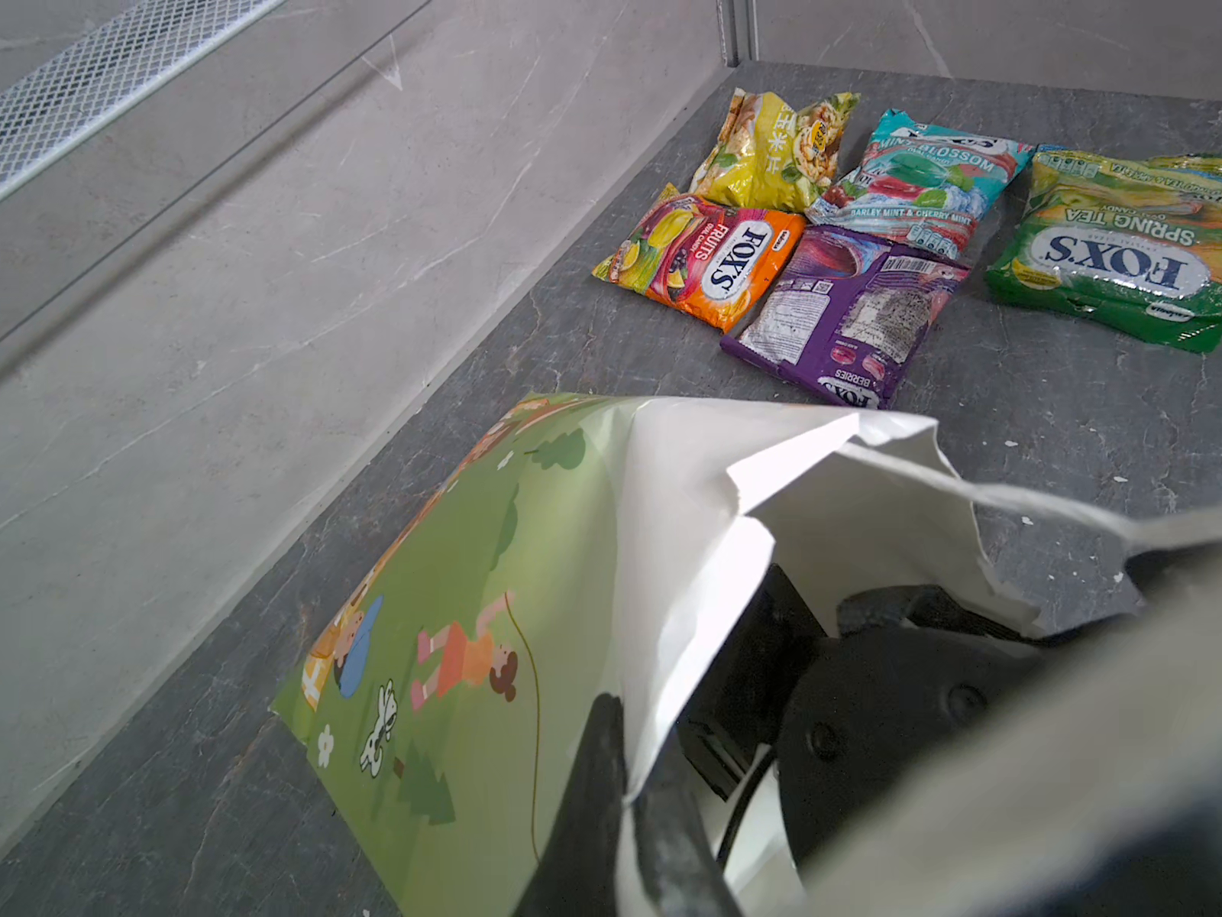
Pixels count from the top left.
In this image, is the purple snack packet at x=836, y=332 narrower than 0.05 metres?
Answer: no
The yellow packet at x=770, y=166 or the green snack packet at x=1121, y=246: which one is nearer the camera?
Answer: the green snack packet
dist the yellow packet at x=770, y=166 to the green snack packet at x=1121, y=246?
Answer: 0.271 metres
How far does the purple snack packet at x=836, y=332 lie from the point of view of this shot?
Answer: 0.381 metres
